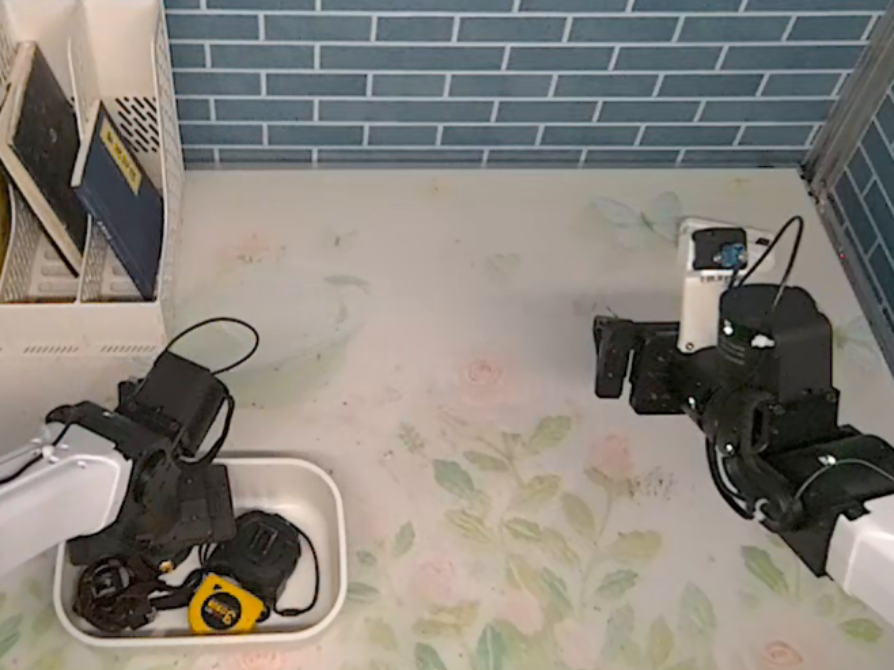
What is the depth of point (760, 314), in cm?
63.2
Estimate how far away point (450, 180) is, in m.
1.249
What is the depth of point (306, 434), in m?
1.002
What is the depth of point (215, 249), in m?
1.152
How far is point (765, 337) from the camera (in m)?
0.621
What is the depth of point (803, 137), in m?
1.247
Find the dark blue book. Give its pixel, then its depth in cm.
(121, 195), 108.1 cm
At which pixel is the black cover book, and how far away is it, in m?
(36, 140), 1.009 m
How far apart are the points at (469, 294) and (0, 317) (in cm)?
50.6
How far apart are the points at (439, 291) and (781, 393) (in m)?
0.523
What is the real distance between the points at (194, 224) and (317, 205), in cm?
14.9
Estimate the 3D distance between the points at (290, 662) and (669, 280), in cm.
59.5
